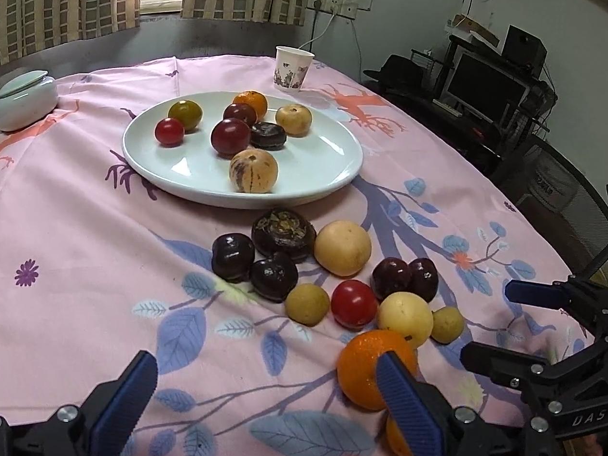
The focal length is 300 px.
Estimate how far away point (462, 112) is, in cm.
113.1
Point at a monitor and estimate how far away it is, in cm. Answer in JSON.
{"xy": [478, 85], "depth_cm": 96.6}
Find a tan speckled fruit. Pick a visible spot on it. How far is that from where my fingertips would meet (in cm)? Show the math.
Where the fingertips would meet: pixel (264, 348), depth ≈ 13.1 cm
Tan speckled fruit: pixel (307, 303), depth ≈ 17.7 cm
Ahead = object depth - fingertip depth = 17.7 - 13.1 = 4.6 cm
Right of the fingertips ≈ 2.6 cm
Down from the fingertips ≈ -1.5 cm
Straight-line distance = √(ahead² + right² + down²) = √(4.6² + 2.6² + (-1.5)²) = 5.5 cm
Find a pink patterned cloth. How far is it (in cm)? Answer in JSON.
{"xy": [38, 264], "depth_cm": 18.8}
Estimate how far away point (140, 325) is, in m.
0.172
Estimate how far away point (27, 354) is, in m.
0.143
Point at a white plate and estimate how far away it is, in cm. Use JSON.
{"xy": [317, 164], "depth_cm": 30.9}
